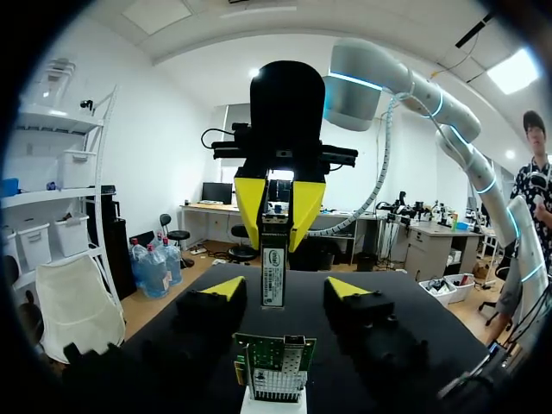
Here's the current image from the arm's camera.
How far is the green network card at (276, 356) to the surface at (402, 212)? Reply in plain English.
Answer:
Straight-line distance, the green network card at (276, 356) to the surface at (402, 212): 2.1 m.
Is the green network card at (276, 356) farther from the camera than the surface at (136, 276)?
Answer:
nope
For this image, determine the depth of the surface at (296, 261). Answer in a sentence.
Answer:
Looking through the camera, the surface at (296, 261) is about 2.2 m away.
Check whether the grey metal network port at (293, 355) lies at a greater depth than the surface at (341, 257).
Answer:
nope
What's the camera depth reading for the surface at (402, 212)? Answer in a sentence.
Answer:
Measured from the camera, the surface at (402, 212) is 1.8 m away.
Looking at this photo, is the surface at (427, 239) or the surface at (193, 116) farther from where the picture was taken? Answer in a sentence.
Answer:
Comparing how far the surface at (427, 239) and the surface at (193, 116) are from the camera, the farther is the surface at (193, 116).
